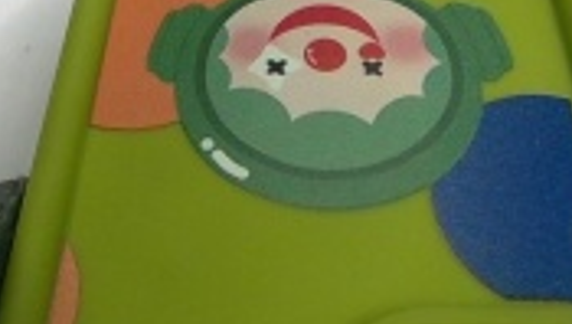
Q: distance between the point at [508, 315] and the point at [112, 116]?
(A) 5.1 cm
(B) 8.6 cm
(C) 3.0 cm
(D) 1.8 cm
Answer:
A
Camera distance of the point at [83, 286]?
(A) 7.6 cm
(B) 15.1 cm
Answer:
A
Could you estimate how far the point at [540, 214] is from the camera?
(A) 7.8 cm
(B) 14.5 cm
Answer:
A
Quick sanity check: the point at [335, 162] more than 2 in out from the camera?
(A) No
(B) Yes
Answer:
B
